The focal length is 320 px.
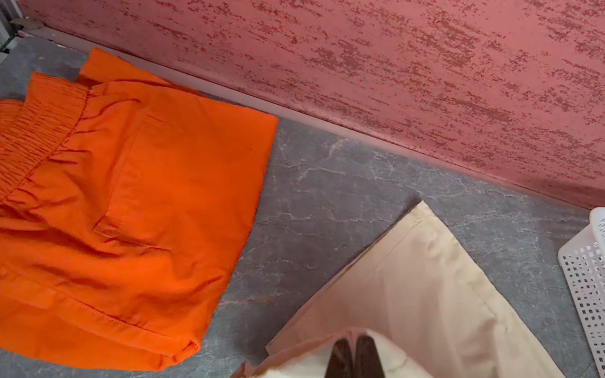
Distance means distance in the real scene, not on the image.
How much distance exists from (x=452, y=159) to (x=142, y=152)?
490mm

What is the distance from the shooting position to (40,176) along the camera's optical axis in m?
0.37

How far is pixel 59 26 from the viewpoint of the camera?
1.624 ft

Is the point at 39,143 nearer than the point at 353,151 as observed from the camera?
Yes

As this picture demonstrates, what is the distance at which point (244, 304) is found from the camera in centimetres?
38.7

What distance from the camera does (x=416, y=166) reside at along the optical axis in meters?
0.53

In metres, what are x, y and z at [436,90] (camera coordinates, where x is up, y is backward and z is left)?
(0.134, -0.433, -0.195)

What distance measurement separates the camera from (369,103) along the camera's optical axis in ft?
1.59

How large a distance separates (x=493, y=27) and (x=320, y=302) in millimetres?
372

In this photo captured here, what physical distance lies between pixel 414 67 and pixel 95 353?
452 millimetres

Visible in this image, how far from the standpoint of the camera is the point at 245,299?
0.39 meters

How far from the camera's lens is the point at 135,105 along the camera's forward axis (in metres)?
0.41

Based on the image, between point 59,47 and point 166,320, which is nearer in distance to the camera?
point 166,320

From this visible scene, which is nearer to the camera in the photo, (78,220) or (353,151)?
(78,220)

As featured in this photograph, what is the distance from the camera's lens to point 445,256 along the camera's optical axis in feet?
1.50

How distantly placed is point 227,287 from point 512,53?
0.43 meters

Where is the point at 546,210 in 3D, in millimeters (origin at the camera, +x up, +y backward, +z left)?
(-39, -556, -476)

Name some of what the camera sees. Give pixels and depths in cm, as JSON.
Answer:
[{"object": "beige shorts", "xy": [433, 300], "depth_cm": 43.3}, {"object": "pocket", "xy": [158, 182], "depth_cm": 39.9}]
